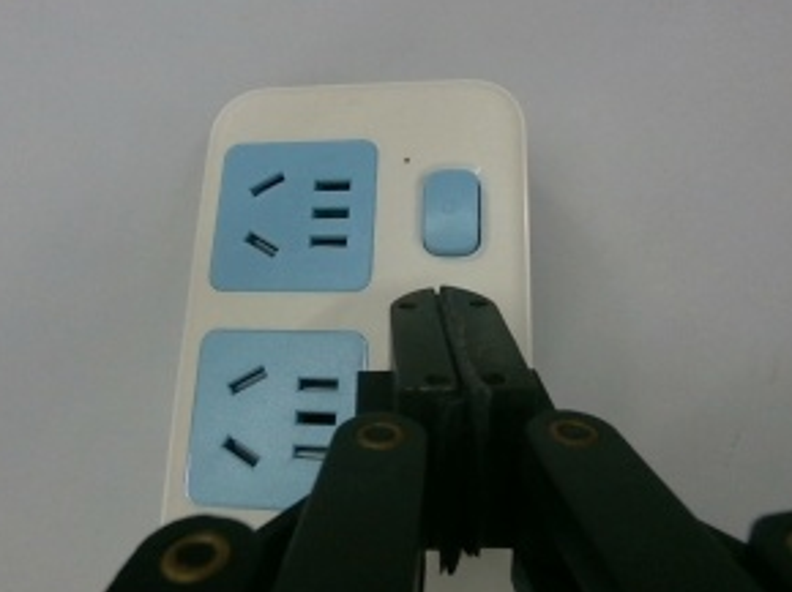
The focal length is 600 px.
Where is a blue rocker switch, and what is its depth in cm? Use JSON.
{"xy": [454, 211], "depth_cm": 11.9}
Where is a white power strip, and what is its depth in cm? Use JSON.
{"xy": [359, 285], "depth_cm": 11.8}
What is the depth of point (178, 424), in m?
0.116
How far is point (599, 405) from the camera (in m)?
0.137
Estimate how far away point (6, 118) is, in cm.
17.9
